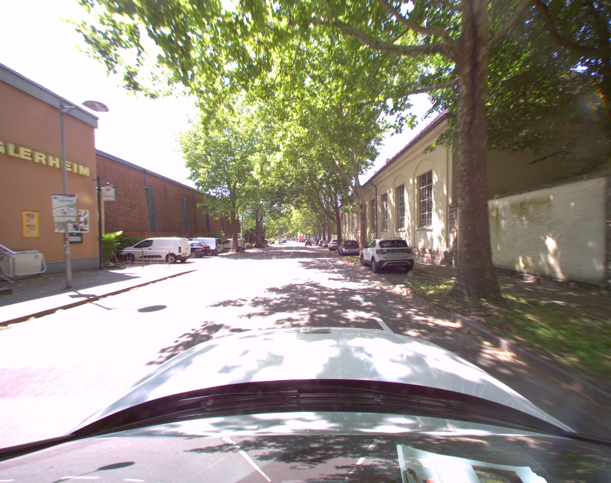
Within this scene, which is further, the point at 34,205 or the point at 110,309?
the point at 34,205

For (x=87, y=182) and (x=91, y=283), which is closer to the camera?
(x=91, y=283)

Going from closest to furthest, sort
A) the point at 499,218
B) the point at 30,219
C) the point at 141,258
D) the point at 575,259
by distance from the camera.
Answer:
the point at 575,259, the point at 499,218, the point at 30,219, the point at 141,258

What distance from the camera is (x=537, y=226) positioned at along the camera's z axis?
6828mm

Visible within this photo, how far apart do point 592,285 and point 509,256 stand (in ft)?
7.92

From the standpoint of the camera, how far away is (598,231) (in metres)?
5.36

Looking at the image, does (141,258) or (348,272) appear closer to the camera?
(348,272)

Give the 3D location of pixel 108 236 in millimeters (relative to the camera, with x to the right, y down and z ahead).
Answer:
(-10915, -181, 12371)

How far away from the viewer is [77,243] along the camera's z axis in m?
10.8

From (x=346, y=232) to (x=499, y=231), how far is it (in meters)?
32.2

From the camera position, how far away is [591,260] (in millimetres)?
5500

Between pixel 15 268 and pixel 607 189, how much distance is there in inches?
695

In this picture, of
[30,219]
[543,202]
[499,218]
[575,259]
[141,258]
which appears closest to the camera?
[575,259]

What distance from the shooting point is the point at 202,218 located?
97.8ft

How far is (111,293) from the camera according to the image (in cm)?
685

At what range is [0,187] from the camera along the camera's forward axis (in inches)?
320

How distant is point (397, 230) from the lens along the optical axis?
17871mm

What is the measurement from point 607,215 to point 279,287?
833 centimetres

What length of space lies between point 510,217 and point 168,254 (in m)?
18.4

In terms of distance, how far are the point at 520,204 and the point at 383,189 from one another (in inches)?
551

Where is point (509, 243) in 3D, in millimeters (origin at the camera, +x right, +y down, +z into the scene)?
(6818, 126, 7826)

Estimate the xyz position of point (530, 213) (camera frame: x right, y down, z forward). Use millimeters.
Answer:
(6776, -798, 7023)

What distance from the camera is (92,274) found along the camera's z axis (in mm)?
10421
